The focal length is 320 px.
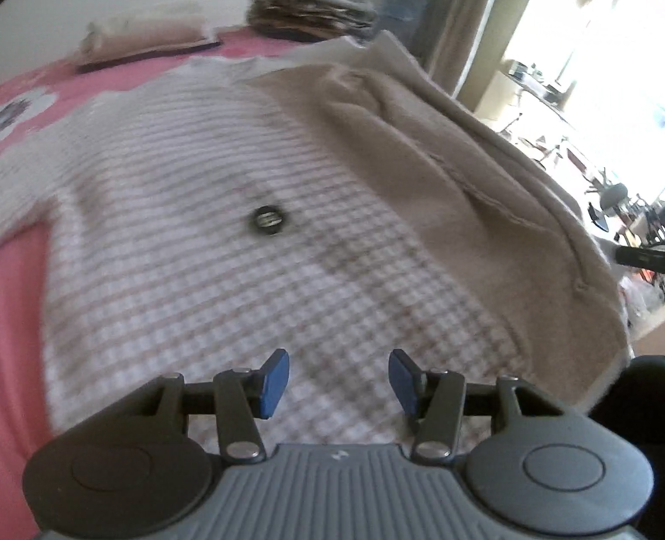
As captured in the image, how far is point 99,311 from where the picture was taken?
0.151 m

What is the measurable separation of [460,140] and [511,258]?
0.124m

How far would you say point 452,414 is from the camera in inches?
2.80

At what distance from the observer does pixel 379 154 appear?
0.932 feet

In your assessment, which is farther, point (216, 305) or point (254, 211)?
point (254, 211)

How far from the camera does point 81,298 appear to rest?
14.8 centimetres

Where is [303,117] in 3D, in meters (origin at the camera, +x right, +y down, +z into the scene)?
(-0.031, -0.162, 0.315)

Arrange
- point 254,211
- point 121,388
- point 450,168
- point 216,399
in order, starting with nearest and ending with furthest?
point 216,399, point 121,388, point 254,211, point 450,168

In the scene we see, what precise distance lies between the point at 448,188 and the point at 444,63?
153.4 centimetres

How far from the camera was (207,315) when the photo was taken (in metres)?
0.183

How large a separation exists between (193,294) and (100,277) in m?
0.064

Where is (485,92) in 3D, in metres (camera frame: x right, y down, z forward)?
(0.905, -1.066, 1.547)

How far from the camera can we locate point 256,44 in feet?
1.572

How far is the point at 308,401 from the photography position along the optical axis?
6.90 inches

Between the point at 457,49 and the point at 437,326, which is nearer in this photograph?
the point at 437,326

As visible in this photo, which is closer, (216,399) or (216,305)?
(216,399)

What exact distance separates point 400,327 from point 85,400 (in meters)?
0.196

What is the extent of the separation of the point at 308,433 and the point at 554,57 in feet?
8.510

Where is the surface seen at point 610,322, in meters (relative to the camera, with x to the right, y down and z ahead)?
(0.231, 0.041, 0.189)

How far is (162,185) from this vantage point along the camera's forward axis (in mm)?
224

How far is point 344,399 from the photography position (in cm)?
18.0

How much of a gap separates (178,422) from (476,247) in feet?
0.811

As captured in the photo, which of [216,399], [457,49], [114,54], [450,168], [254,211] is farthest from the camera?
[457,49]
